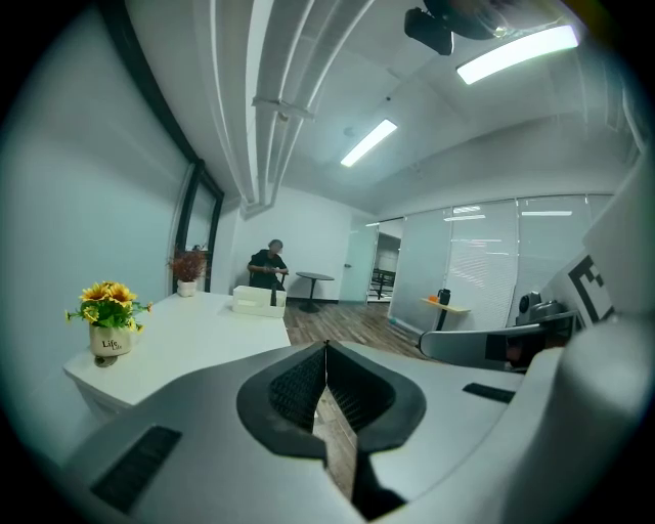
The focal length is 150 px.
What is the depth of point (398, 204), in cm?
343.1
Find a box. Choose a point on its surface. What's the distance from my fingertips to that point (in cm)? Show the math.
Where the fingertips would meet: at (337, 334), depth ~ 11.0 cm
Box: at (257, 301), depth ~ 68.1 cm
Ahead = object depth - fingertip depth = 68.1 - 11.0 = 57.1 cm
Right of the fingertips ~ -33.2 cm
Down from the fingertips ~ 12.6 cm
Distance = sqrt(ahead**2 + right**2 + down**2) = sqrt(57.1**2 + (-33.2)**2 + 12.6**2) = 67.2 cm
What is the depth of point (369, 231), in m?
4.141
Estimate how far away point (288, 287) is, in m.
3.409
